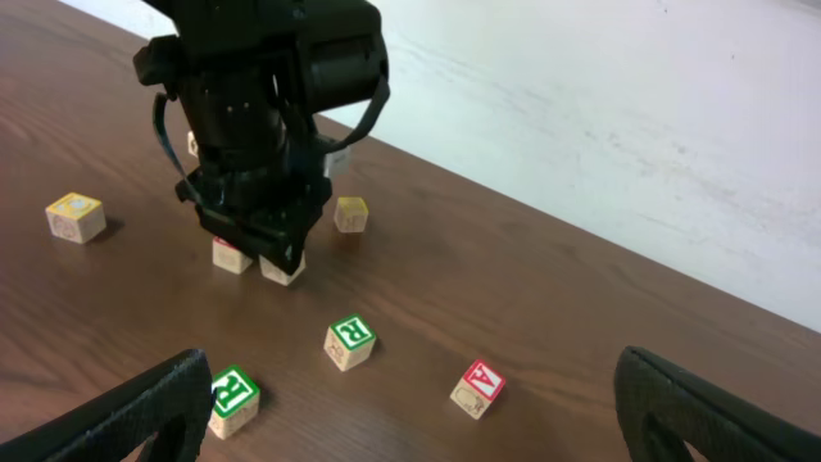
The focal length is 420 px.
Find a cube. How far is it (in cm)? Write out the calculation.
Pixel: (75, 213)
Edges: (69, 240), (82, 196)
Size in pixels = √((82 - 69)² + (240 - 196)²) = 46 px
Actual size ≈ 4.1 cm
Distance = focal length × actual size / size in pixels = 420 × 4.1 / 46 = 37.4 cm
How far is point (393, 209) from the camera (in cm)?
55.3
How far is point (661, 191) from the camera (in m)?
0.62
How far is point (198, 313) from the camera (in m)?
0.35
